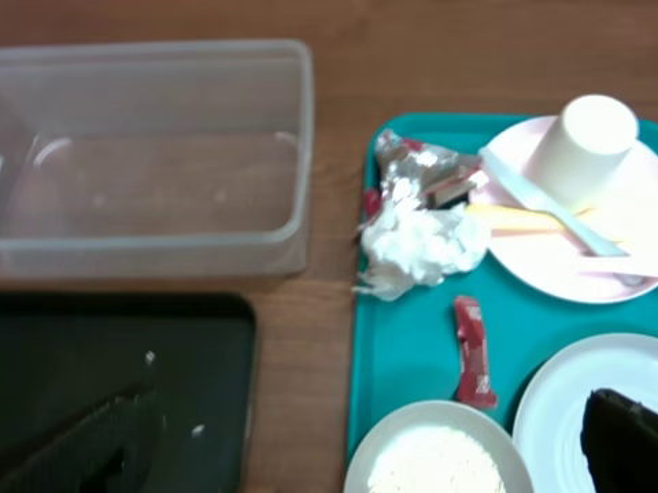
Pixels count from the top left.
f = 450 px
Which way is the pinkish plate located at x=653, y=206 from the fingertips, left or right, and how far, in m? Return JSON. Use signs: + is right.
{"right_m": 0.25}
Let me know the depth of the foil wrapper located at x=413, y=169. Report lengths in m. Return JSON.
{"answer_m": 0.40}
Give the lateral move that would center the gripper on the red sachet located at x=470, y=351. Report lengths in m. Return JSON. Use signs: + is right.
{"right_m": 0.08}
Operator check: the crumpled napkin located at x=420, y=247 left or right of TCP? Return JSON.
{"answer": "right"}
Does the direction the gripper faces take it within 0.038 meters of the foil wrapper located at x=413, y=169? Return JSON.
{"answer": false}
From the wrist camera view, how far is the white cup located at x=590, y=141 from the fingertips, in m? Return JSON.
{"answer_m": 0.31}
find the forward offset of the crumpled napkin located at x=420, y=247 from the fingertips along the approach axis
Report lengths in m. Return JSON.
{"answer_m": 0.23}
